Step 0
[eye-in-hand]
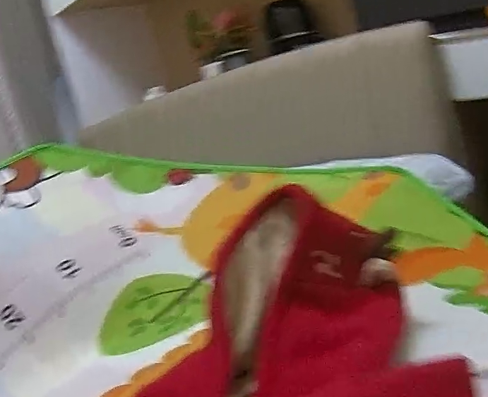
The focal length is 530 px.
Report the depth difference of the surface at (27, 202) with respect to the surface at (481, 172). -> -0.65 metres.
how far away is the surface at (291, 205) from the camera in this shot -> 0.45 metres.
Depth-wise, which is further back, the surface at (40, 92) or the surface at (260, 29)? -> The surface at (40, 92).
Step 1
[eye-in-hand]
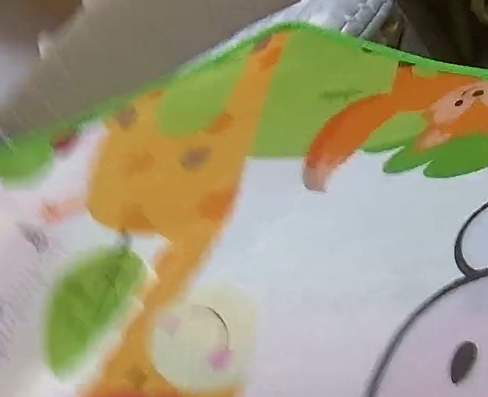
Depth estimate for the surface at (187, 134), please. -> 0.64 metres.
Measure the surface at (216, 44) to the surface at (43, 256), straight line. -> 0.89 metres.
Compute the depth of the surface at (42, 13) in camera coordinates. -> 2.15 metres.
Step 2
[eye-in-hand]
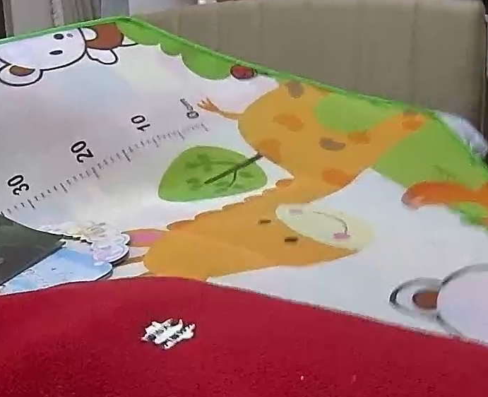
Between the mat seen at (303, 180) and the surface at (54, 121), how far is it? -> 0.36 metres.
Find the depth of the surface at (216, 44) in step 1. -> 1.34 metres.
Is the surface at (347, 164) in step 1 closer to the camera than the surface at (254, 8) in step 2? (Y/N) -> Y.
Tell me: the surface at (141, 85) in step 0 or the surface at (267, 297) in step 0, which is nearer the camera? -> The surface at (267, 297) in step 0.
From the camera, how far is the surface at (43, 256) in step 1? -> 0.61 metres.
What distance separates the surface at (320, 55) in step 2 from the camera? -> 1.60 metres.
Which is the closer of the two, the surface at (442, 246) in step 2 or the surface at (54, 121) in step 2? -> The surface at (442, 246) in step 2.
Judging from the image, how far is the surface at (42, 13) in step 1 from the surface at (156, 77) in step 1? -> 1.06 metres.
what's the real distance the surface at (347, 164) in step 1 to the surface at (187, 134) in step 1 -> 0.23 metres.
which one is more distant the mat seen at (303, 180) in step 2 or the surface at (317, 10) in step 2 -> The surface at (317, 10) in step 2.
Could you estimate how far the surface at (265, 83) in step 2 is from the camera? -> 0.92 metres.
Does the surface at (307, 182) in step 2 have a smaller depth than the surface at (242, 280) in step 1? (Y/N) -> N.
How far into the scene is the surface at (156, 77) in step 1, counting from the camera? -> 1.48 metres.
